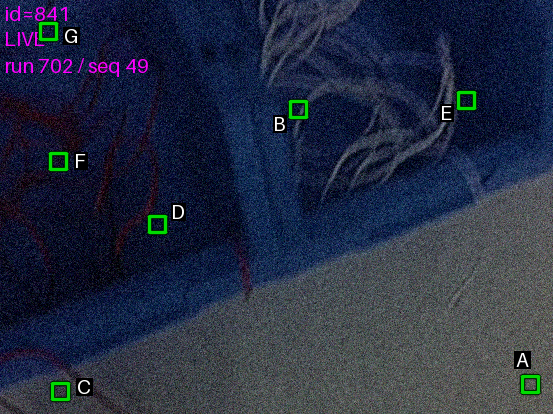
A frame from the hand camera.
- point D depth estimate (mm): 326
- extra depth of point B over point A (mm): 55
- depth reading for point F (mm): 339
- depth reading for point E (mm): 347
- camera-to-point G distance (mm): 380
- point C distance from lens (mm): 289
